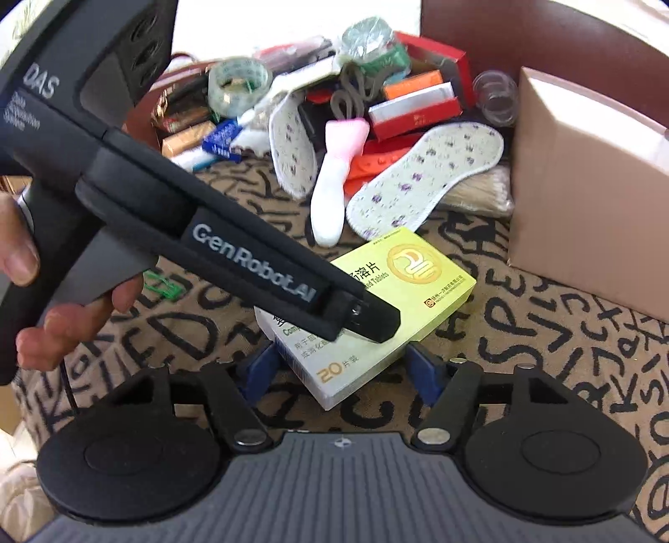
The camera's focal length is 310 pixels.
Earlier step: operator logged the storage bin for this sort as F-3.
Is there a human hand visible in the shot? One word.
Yes
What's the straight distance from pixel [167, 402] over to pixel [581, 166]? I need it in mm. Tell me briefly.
The 3D distance between pixel [167, 402] and pixel [581, 166] comes to 222 millimeters.
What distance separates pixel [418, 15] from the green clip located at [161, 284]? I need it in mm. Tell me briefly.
distance from pixel [418, 15] to the green clip located at [161, 284] is roughly 497 millimeters
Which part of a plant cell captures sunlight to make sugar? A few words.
the chloroplast
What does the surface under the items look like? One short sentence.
It's a brown fabric printed with black letters.
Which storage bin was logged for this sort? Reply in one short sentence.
The logged storage bin was F-3.
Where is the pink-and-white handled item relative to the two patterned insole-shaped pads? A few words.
between the two pads
